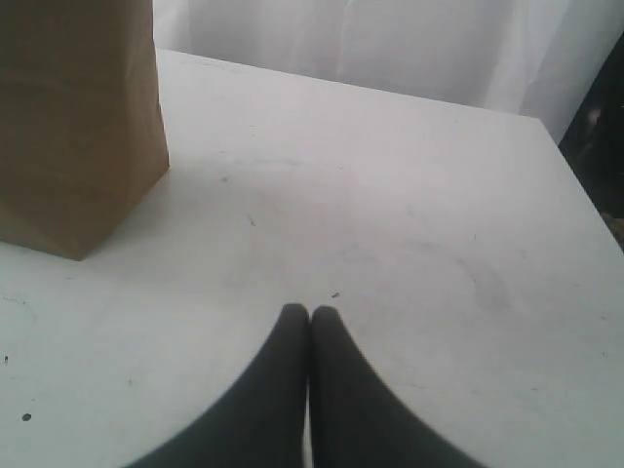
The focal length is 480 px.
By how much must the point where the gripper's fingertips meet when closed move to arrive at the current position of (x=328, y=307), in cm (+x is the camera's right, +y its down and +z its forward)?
(1.2, 3.1, 19.6)

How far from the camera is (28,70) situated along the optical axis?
0.859ft

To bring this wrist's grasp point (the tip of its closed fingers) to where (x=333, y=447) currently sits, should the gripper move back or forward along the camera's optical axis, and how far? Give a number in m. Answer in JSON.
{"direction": "back", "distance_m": 0.055}

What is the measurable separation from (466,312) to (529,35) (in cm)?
46.8

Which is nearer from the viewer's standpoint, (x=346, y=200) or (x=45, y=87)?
(x=45, y=87)

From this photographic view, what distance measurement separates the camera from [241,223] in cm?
40.0

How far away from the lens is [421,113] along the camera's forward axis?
63.6 cm

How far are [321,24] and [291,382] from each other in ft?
2.248

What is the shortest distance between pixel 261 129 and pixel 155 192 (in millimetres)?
165

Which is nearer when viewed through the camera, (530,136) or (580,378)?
(580,378)

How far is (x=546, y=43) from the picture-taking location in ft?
2.126

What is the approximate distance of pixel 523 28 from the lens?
2.119 feet

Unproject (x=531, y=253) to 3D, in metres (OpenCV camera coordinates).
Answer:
(0.188, 0.035, 0.412)

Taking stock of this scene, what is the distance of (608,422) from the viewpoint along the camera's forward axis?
284 millimetres

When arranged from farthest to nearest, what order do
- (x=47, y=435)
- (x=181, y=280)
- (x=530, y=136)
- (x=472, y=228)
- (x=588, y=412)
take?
(x=530, y=136)
(x=472, y=228)
(x=181, y=280)
(x=588, y=412)
(x=47, y=435)

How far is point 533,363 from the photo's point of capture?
315mm

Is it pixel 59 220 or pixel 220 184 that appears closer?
pixel 59 220

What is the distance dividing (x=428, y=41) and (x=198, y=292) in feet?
1.691

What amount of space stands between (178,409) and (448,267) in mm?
227

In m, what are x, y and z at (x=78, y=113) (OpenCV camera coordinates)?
(-0.139, -0.059, 0.290)

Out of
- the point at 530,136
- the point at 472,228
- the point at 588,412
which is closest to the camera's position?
the point at 588,412

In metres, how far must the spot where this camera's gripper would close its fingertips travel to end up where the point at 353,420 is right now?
0.050

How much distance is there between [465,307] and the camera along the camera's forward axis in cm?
34.9

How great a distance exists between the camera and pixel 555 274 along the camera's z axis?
392 millimetres

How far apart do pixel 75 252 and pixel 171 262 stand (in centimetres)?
6.5

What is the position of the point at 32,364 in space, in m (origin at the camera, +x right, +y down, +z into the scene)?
(-0.157, 0.085, 0.274)

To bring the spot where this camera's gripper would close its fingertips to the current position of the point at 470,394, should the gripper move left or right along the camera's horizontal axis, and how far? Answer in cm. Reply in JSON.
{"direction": "right", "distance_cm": 9.6}
